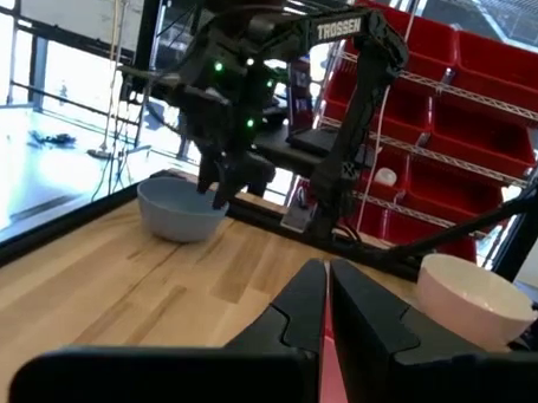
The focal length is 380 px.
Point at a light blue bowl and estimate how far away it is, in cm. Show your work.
Location: (180, 216)
Edges: (139, 197), (217, 223)
Span in the image = √((217 - 139)² + (223 - 197)²) = 82 px
Real span ≈ 12.7 cm
Depth = focal length · real span / span in the image = 380 · 12.7 / 82 = 58.9 cm
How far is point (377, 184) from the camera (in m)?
2.18
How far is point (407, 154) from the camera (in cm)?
217.7
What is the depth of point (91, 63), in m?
3.02
